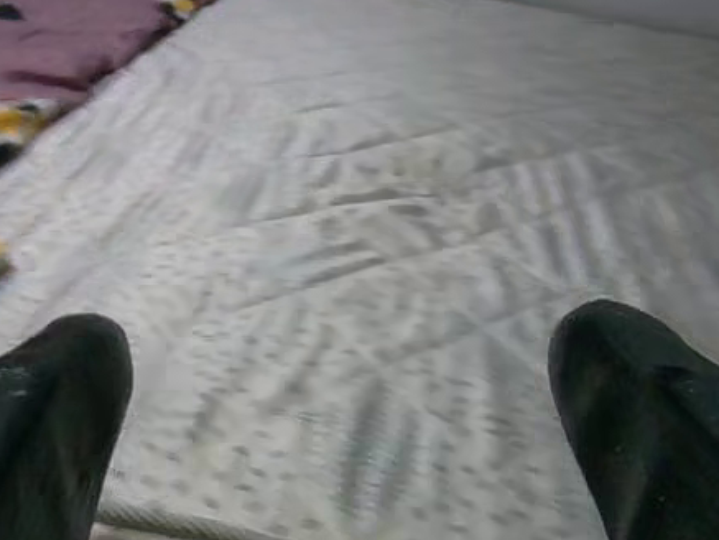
In this image, the depth of the surface at (321, 76) is roughly 0.876 metres.
The surface at (61, 175) is farther from the camera than the surface at (637, 330) by 0.491 metres.
From where the picture was taken, the surface at (298, 451) is about 0.373 metres away.
The vector from the surface at (298, 451) to the surface at (321, 76) has a length of 0.613 metres.
